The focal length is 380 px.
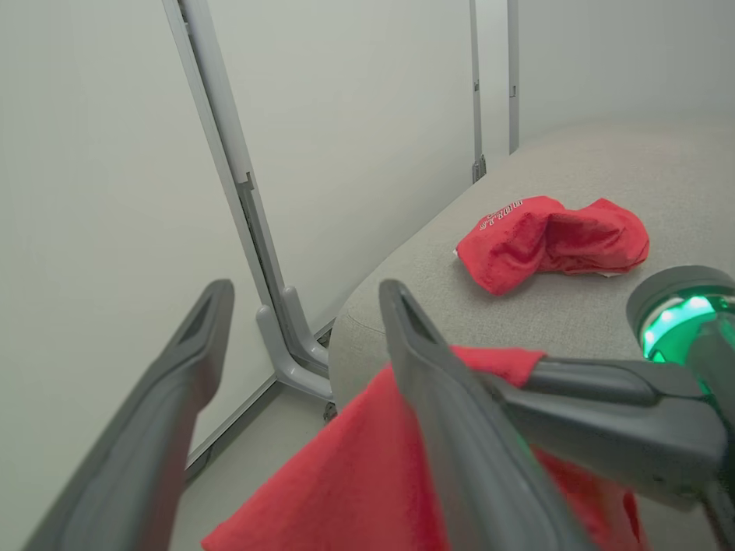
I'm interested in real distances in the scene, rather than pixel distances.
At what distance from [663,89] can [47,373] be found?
1.63 metres

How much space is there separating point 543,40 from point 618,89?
29.5cm

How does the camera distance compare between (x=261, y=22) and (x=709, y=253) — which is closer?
(x=709, y=253)

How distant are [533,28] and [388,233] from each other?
0.91m

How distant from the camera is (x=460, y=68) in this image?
1.33 m

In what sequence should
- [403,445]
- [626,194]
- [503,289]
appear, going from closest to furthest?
[403,445] < [503,289] < [626,194]

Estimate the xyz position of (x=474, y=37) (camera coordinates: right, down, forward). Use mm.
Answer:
(389, -867, 1393)

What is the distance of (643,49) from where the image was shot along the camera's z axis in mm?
1155

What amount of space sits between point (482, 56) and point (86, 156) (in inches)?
55.86

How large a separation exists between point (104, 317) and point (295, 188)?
0.44 meters

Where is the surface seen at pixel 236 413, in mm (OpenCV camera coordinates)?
(-263, 280, 744)

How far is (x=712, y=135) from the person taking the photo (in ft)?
2.72

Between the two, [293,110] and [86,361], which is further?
[293,110]

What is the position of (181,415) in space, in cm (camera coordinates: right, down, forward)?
(-3.5, 2.7, 6.9)

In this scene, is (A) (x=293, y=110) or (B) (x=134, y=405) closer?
(B) (x=134, y=405)

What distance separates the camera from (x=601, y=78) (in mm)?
1267

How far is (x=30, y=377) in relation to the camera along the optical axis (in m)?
0.44

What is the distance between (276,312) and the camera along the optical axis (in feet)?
2.66

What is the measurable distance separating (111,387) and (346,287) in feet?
1.93

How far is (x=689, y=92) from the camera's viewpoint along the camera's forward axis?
1130 mm

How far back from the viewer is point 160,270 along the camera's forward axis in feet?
1.86

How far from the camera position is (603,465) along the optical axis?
0.11m

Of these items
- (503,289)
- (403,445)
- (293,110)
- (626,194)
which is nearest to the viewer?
(403,445)
